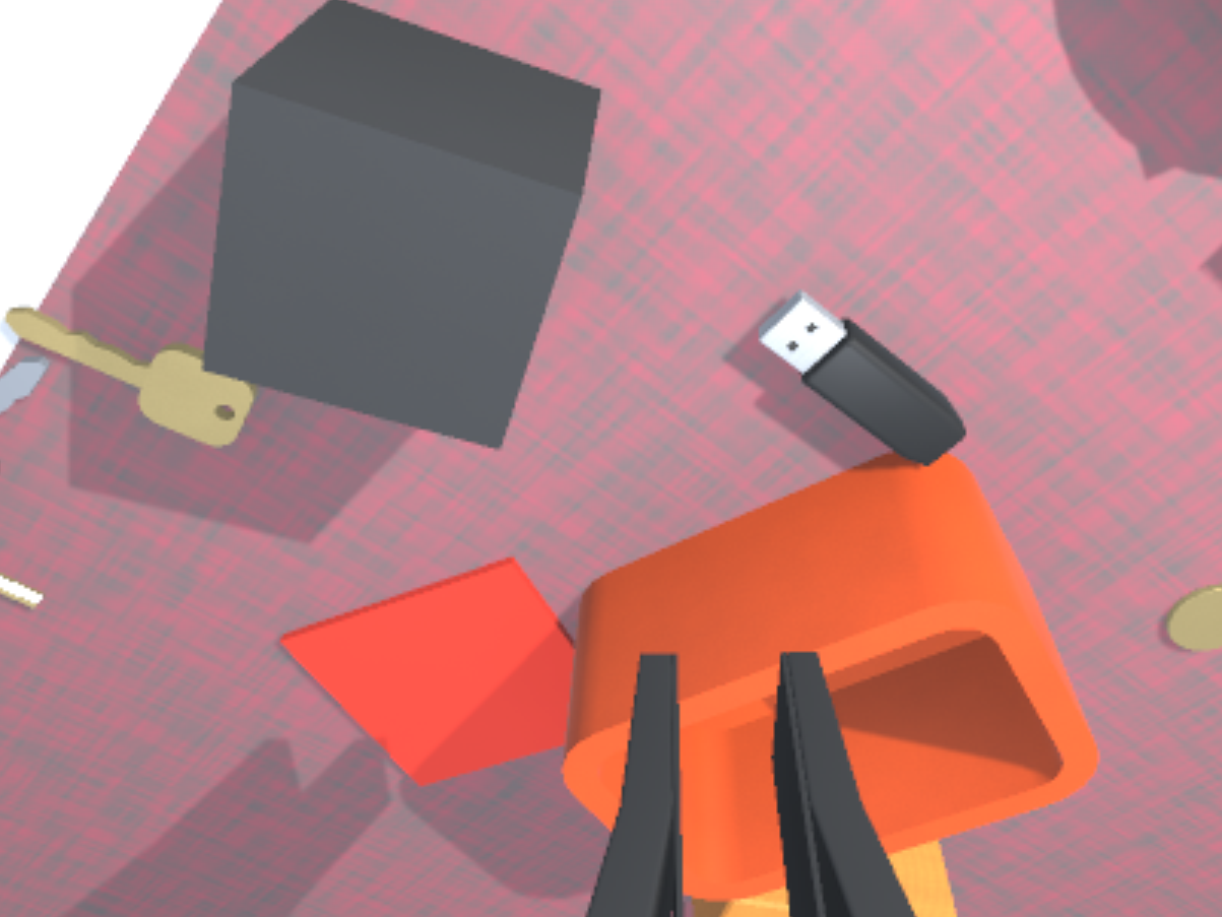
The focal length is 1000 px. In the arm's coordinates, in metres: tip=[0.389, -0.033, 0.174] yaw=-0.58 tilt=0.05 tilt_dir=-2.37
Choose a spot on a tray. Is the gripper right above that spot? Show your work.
Tray: at (842, 601)
Going straight down, the gripper lands at: (708, 383)
Offset right in the image: about 0.025 m
Offset up in the image: about -0.027 m
Image right, in the arm's axes = (cos(yaw), sin(yaw)) = (cos(-0.58), sin(-0.58)) = (0.836, -0.548)
Image up, in the arm's axes = (-sin(yaw), cos(yaw)) = (0.548, 0.836)
Move = offset right * image right + offset up * image up = 0.025 * (0.836, -0.548) + (-0.027) * (0.548, 0.836) = (0.006, -0.036) m
New position = tip + move = (0.389, -0.033) + (0.006, -0.036) = (0.395, -0.069) m
Distance to move = sqrt(0.006^2 + (-0.036)^2) = 0.036 m
Lined up (within 0.02 m)? 0.036 >= 0.02, so no
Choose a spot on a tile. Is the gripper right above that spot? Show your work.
Tile: at (449, 671)
Going straight down, the gripper lands at: (708, 383)
Offset right in the image: about -0.064 m
Offset up in the image: about -0.086 m
Image right, in the arm's axes = (cos(yaw), sin(yaw)) = (cos(-0.58), sin(-0.58)) = (0.836, -0.548)
Image up, in the arm's axes = (-sin(yaw), cos(yaw)) = (0.548, 0.836)
Move = offset right * image right + offset up * image up = -0.064 * (0.836, -0.548) + (-0.086) * (0.548, 0.836) = (-0.101, -0.037) m
New position = tip + move = (0.389, -0.033) + (-0.101, -0.037) = (0.288, -0.070) m
Distance to move = sqrt((-0.101)^2 + (-0.037)^2) = 0.108 m
Lined up (within 0.02 m)? 0.108 >= 0.02, so no
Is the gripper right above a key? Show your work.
Key: at (156, 379)
Going straight down, the gripper lands at: (708, 383)
Offset right in the image: about -0.111 m
Offset up in the image: about 0.002 m
Image right, in the arm's axes = (cos(yaw), sin(yaw)) = (cos(-0.58), sin(-0.58)) = (0.836, -0.548)
Image up, in the arm's axes = (-sin(yaw), cos(yaw)) = (0.548, 0.836)
Move = offset right * image right + offset up * image up = -0.111 * (0.836, -0.548) + 0.002 * (0.548, 0.836) = (-0.092, 0.062) m
New position = tip + move = (0.389, -0.033) + (-0.092, 0.062) = (0.297, 0.029) m
Distance to move = sqrt((-0.092)^2 + 0.062^2) = 0.111 m
Lined up (within 0.02 m)? 0.111 >= 0.02, so no
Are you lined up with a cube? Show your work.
Cube: at (394, 220)
Going straight down, the gripper lands at: (708, 383)
Offset right in the image: about -0.046 m
Offset up in the image: about 0.057 m
Image right, in the arm's axes = (cos(yaw), sin(yaw)) = (cos(-0.58), sin(-0.58)) = (0.836, -0.548)
Image up, in the arm's axes = (-sin(yaw), cos(yaw)) = (0.548, 0.836)
Move = offset right * image right + offset up * image up = -0.046 * (0.836, -0.548) + 0.057 * (0.548, 0.836) = (-0.007, 0.073) m
New position = tip + move = (0.389, -0.033) + (-0.007, 0.073) = (0.382, 0.040) m
Distance to move = sqrt((-0.007)^2 + 0.073^2) = 0.073 m
Lined up (within 0.02 m)? 0.073 >= 0.02, so no
